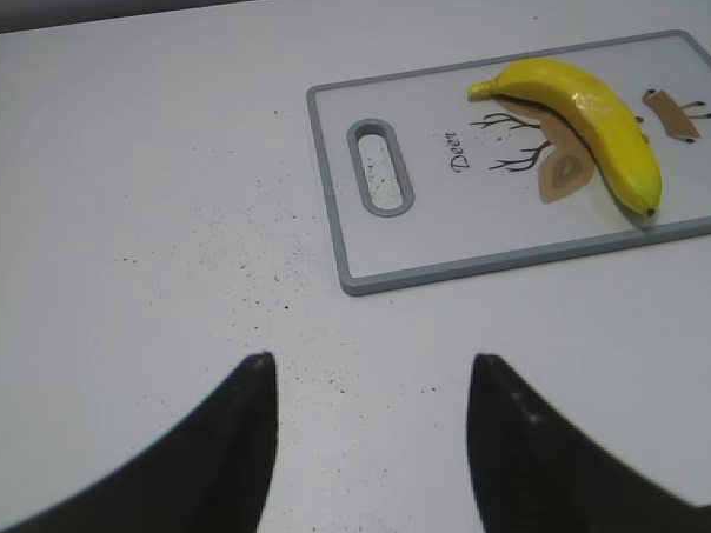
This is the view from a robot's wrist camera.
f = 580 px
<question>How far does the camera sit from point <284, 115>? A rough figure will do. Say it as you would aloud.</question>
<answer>Twenty inches</answer>
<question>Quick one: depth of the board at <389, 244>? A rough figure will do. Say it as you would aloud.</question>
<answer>Sixteen inches</answer>
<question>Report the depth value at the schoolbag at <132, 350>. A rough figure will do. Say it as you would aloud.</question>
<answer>No schoolbag in view</answer>
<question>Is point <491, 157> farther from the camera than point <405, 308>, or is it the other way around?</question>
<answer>Point <491, 157></answer>
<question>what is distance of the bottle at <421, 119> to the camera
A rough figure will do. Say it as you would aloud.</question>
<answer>Not visible</answer>
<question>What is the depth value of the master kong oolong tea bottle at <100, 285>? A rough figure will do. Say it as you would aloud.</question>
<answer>Not found</answer>
